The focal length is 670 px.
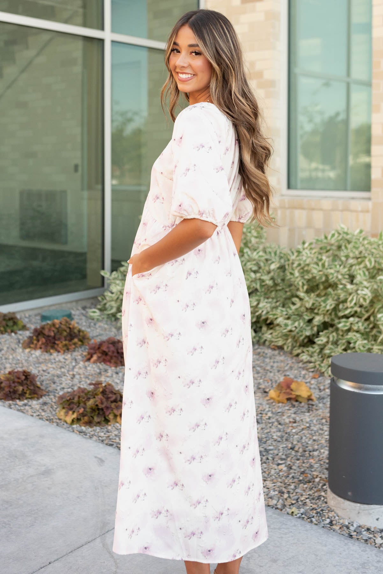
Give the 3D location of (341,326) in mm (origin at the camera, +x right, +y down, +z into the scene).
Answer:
(1046, 272, 4637)

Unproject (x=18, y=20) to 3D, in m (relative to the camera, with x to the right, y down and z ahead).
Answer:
(-1.56, -2.38, 5.97)

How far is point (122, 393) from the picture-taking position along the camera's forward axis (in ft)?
13.8

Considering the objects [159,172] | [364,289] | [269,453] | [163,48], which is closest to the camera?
[159,172]

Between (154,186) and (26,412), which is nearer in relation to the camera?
(154,186)

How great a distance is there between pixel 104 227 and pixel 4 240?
1.14 metres

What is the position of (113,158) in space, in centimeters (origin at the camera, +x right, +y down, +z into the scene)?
(-82, -135, 702)

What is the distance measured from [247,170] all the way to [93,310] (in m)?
4.67

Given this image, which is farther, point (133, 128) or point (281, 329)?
point (133, 128)

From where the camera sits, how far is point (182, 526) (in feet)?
6.40

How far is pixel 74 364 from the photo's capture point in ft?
16.2

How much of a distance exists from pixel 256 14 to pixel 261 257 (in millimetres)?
2557

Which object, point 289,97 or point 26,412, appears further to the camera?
point 289,97

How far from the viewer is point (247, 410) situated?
2008 mm

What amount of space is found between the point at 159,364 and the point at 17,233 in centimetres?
475

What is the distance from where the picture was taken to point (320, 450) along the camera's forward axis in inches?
136

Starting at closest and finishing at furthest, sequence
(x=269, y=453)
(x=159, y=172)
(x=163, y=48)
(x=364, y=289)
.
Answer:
1. (x=159, y=172)
2. (x=269, y=453)
3. (x=364, y=289)
4. (x=163, y=48)

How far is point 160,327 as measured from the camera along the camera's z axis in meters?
1.88

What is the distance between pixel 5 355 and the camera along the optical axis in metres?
5.08

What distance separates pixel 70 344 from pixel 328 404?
82.6 inches

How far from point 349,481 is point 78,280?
4693 millimetres

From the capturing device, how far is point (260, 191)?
2.01 metres

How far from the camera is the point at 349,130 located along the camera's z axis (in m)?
6.16
